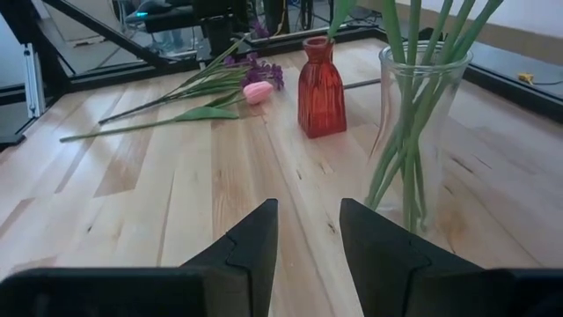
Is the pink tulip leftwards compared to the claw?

yes

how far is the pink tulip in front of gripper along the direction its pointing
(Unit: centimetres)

approx. 36.6cm

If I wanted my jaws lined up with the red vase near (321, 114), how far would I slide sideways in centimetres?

3.7cm right

